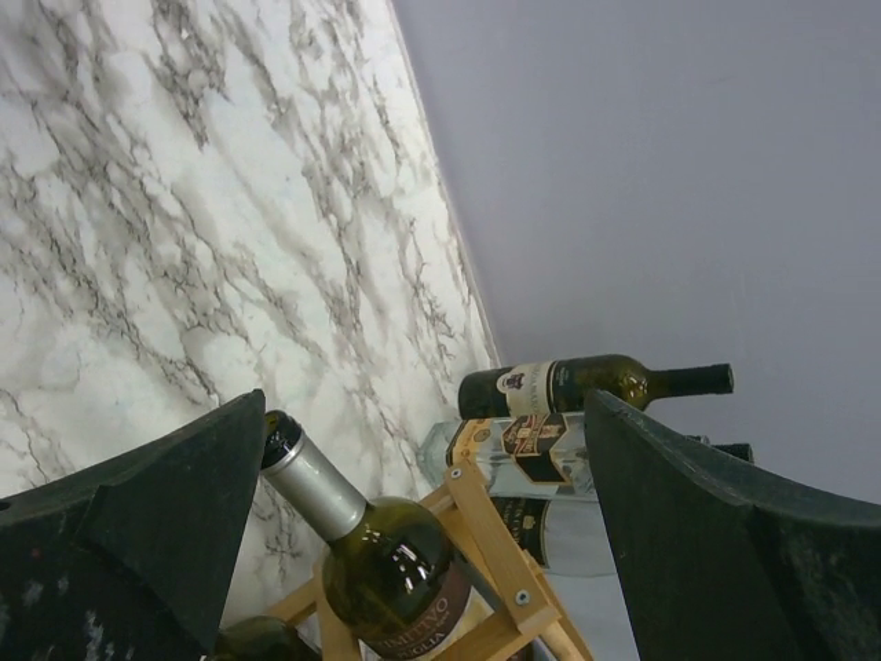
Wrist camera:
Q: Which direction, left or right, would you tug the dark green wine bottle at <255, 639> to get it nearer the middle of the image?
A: Right
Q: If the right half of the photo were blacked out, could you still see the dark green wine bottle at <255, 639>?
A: Yes
